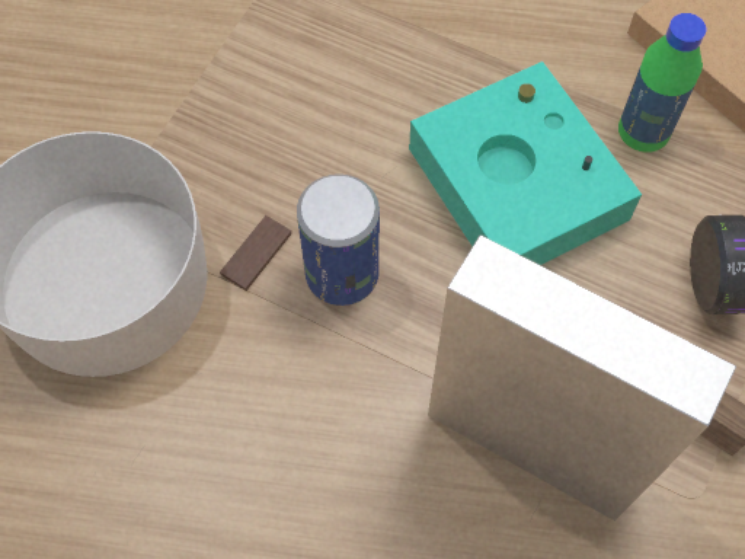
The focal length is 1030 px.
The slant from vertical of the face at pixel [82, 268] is 90 deg.
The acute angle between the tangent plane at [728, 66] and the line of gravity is 90 deg.
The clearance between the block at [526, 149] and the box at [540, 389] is 0.094 m.
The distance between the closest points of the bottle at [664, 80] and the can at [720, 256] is 0.101 m.
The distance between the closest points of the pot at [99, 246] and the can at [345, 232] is 0.083 m.
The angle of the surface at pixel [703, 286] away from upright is 0 deg.
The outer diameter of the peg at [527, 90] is 0.015 m.
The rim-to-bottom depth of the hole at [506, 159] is 0.021 m.
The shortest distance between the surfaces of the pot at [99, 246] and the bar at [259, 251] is 0.011 m.
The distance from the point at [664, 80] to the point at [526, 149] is 0.134 m.
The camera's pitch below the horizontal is 65 deg.
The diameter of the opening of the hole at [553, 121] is 0.018 m.
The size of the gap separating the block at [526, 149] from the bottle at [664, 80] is 0.043 m.
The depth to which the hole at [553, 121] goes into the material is 0.006 m.
